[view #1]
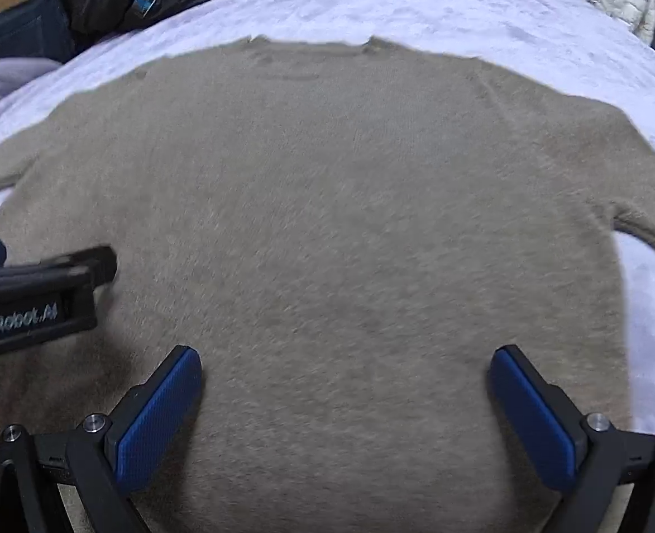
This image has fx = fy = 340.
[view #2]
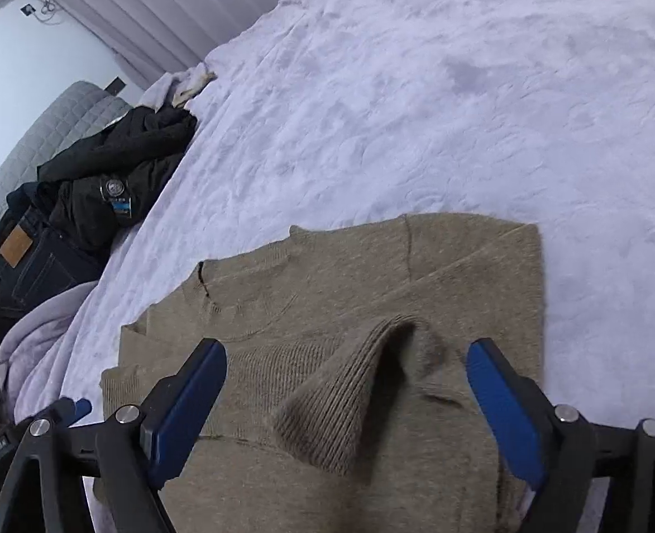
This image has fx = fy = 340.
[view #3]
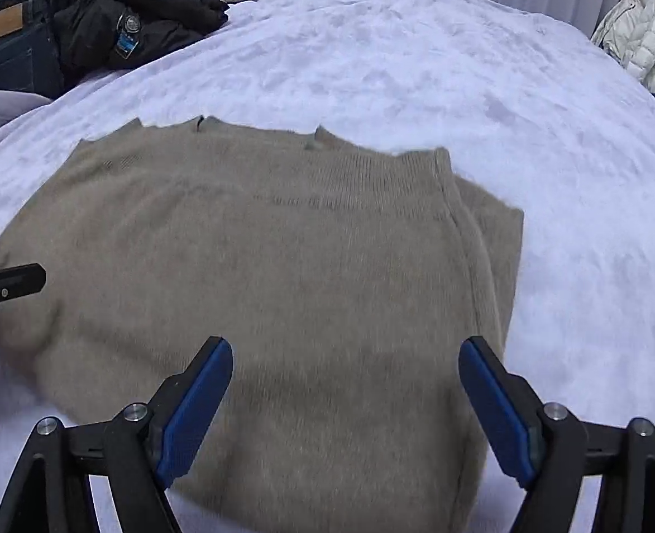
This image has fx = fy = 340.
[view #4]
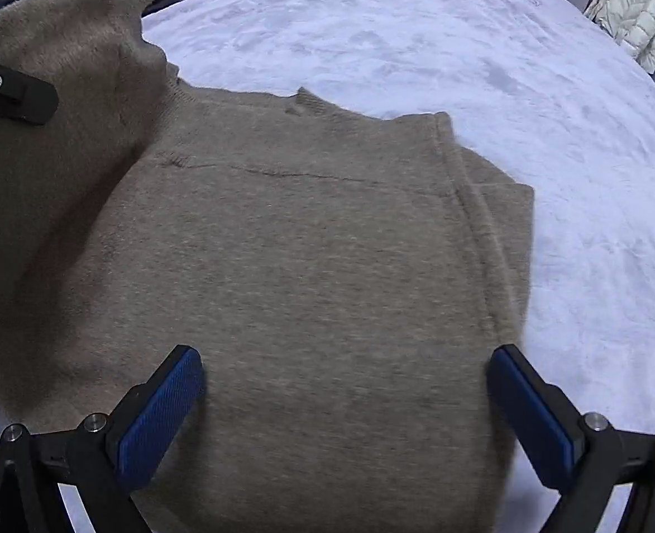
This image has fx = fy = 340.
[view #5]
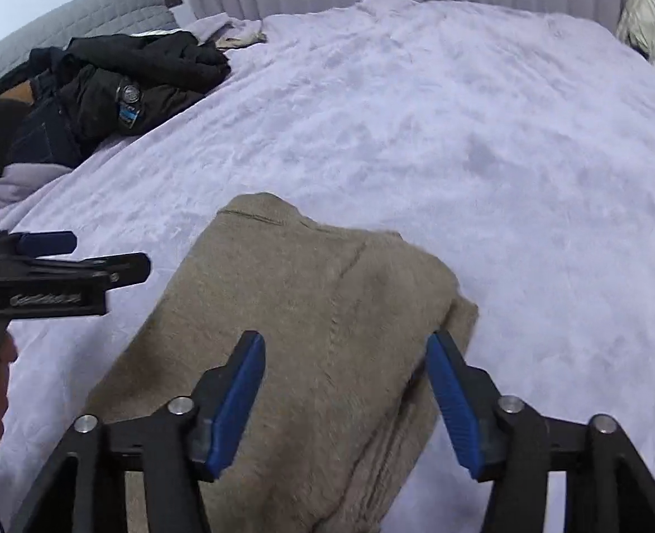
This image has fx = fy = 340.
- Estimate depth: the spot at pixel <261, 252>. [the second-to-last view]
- 166mm
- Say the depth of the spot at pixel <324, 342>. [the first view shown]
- 116mm
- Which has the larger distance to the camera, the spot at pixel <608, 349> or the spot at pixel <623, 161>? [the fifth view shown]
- The spot at pixel <623, 161>
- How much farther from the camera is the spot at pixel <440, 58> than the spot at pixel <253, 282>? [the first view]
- 111mm
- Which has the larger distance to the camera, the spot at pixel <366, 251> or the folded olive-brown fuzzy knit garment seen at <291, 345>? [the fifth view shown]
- The spot at pixel <366, 251>
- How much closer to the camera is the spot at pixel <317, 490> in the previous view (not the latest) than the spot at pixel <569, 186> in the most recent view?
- 139mm
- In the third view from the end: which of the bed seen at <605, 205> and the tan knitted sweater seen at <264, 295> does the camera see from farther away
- The bed
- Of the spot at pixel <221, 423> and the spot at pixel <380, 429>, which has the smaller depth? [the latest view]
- The spot at pixel <221, 423>
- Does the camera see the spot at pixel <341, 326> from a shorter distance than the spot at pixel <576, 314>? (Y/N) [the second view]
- N
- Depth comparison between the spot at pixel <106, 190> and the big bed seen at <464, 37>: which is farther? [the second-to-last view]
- The big bed seen at <464, 37>
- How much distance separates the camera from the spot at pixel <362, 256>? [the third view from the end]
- 205mm
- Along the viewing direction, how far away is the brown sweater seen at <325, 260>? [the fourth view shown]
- 164mm
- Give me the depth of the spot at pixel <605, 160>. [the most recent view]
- 253mm
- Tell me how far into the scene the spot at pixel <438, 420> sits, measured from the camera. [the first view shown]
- 96mm
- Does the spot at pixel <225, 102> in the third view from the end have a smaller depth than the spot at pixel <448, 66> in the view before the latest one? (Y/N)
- N
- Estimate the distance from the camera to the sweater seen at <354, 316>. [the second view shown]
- 206mm
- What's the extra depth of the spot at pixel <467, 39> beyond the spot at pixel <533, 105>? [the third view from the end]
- 164mm
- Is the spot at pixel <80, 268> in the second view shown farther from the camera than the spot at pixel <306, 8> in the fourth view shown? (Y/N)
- Y
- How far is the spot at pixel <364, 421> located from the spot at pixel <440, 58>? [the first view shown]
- 282mm
